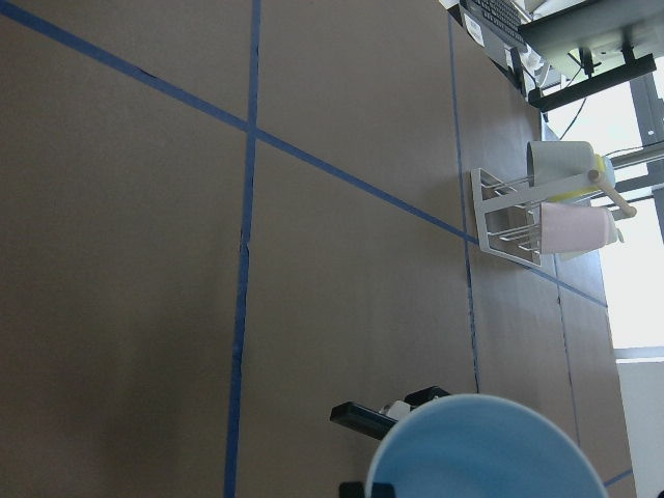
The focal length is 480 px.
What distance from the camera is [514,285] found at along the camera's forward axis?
80.1 cm

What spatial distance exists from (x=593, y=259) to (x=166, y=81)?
1214 millimetres

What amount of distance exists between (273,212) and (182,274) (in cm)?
10.7

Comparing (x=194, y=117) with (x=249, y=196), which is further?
(x=249, y=196)

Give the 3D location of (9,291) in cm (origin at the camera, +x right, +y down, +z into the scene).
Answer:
(-17.2, 2.1, 25.6)

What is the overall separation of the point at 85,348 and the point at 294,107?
0.286 metres

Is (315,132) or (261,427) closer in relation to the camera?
(261,427)

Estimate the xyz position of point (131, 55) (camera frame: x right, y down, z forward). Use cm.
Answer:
(-14.1, -13.8, 33.9)

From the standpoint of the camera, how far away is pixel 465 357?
2.055ft

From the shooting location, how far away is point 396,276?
0.542 m

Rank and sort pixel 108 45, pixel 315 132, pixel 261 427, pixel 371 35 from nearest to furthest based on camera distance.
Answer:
pixel 108 45 < pixel 261 427 < pixel 315 132 < pixel 371 35

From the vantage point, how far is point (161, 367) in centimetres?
31.3

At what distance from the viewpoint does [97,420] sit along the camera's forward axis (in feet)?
0.909

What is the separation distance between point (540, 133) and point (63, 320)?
3.537 ft

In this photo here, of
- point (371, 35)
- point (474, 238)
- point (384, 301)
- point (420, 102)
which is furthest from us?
point (474, 238)

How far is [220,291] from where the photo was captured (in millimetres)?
358

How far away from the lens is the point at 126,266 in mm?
308

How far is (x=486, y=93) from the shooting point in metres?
0.871

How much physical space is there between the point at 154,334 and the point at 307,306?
0.146 m

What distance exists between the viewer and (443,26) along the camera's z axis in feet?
2.567

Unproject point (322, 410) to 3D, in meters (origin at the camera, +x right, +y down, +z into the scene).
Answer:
(-0.009, 0.136, 0.414)

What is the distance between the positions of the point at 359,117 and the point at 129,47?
26.9 cm

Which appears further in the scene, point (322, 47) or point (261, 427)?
point (322, 47)
